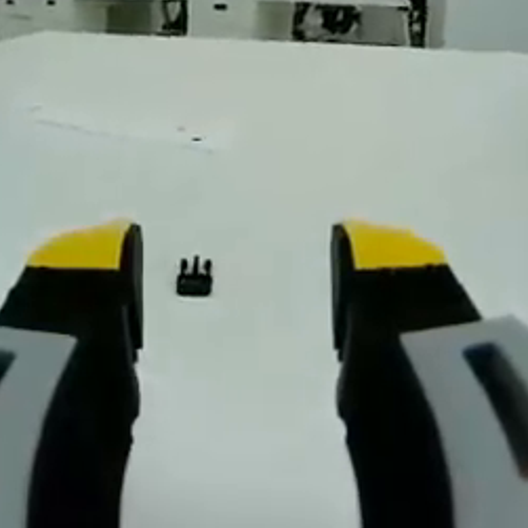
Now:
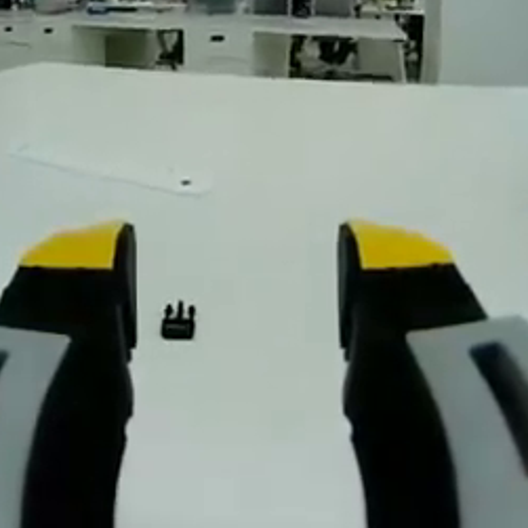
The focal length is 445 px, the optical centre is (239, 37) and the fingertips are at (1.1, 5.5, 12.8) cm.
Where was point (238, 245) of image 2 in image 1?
[253, 199]
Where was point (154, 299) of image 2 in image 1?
[168, 256]
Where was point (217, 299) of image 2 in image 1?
[234, 254]
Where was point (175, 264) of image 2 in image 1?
[189, 219]
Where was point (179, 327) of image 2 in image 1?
[195, 282]
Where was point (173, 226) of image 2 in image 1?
[185, 184]
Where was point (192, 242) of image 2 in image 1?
[205, 201]
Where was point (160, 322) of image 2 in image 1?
[174, 278]
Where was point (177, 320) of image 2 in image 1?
[193, 276]
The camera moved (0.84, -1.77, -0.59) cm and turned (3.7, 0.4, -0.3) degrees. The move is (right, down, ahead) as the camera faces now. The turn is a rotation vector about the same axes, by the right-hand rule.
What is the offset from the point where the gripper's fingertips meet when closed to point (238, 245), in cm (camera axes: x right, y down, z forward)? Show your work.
Match in image 1: (253, 199)
Lens distortion: too large to triangulate
Estimated depth: about 33.2 cm
Right of the camera: about 0.0 cm
Down from the camera: about 16.8 cm
From the fingertips = (right, down, depth) - fingertips = (0.0, 16.8, 33.2) - (1.1, 5.5, 12.8) = (-1.1, 11.3, 20.4) cm
Between the fingers? no
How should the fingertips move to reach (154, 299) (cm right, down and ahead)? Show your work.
Match in image 1: (168, 256)
Lens distortion: too large to triangulate
Estimated depth: about 25.3 cm
Right of the camera: about -5.6 cm
Down from the camera: about 17.3 cm
From the fingertips = (right, down, depth) - fingertips = (-5.6, 17.3, 25.3) - (1.1, 5.5, 12.8) = (-6.7, 11.8, 12.5) cm
Between the fingers? no
